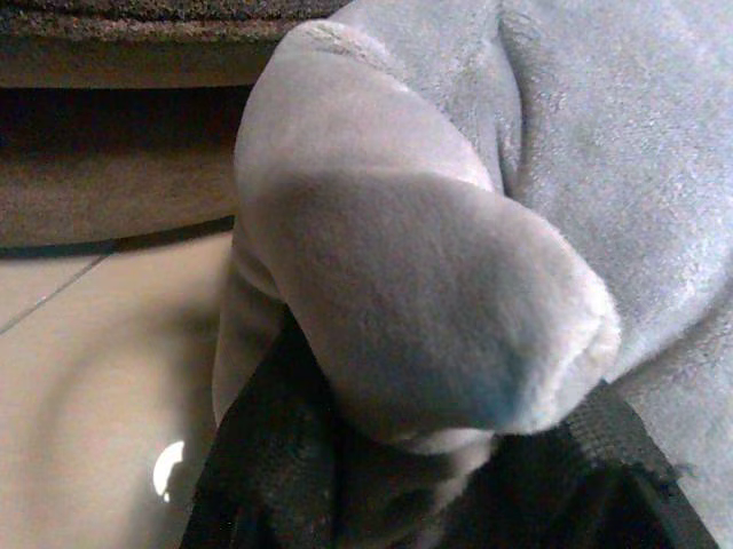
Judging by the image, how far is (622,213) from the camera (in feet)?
0.272

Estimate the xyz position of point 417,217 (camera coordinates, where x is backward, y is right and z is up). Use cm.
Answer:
(-5.7, 0.6, 0.7)

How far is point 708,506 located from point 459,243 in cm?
7.5

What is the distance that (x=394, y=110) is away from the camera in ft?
0.246

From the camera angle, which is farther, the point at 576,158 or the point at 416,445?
the point at 576,158

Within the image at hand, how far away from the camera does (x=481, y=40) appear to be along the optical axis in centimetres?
9.8

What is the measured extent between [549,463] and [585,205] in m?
0.047

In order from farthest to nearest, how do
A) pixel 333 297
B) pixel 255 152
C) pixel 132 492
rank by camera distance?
1. pixel 132 492
2. pixel 255 152
3. pixel 333 297

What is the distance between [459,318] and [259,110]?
59 millimetres

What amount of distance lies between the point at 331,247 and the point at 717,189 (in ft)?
0.237

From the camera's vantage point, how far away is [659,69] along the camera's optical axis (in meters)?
0.093

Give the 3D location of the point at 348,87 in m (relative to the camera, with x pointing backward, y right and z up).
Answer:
(-0.081, -0.004, 0.033)

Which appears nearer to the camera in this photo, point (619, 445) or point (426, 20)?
point (619, 445)

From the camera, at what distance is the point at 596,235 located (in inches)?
3.26

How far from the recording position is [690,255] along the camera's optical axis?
80 mm

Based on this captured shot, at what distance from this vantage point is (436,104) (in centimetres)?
9.3

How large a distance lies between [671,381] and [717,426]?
0.45 inches

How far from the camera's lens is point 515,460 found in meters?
0.068

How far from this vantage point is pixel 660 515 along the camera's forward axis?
5.6cm

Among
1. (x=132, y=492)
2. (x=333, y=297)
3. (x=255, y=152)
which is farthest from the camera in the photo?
(x=132, y=492)

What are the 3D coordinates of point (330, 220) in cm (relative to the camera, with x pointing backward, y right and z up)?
(-6.1, -0.5, 0.7)

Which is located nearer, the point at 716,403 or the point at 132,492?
the point at 716,403
